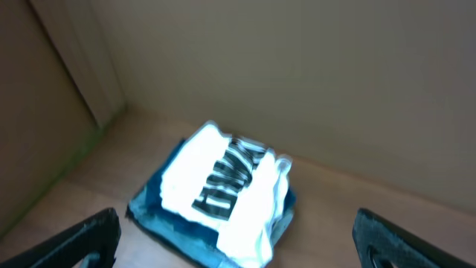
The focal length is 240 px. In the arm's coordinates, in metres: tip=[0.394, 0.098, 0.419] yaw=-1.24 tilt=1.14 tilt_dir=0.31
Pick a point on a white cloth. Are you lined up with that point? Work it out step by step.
White cloth: at (253, 204)
Going straight down, the gripper lands: below the picture
Error right in the picture ≈ 0.045 m
Error up in the picture ≈ 0.135 m
Picture right, in the arm's axes = (cos(yaw), sin(yaw)) = (cos(-1.24), sin(-1.24)) = (0.325, -0.946)
Picture up, in the arm's axes = (-sin(yaw), cos(yaw)) = (0.946, 0.325)
Move = error right × picture right + error up × picture up = 0.045 × (0.325, -0.946) + 0.135 × (0.946, 0.325) = (0.142, 0.001) m
New position = tip + move = (0.394, 0.098) + (0.142, 0.001) = (0.536, 0.099) m
Length of the move = √(0.142² + 0.001²) = 0.142 m
Lined up (within 0.02 m)? 0.142 ≥ 0.02, so no
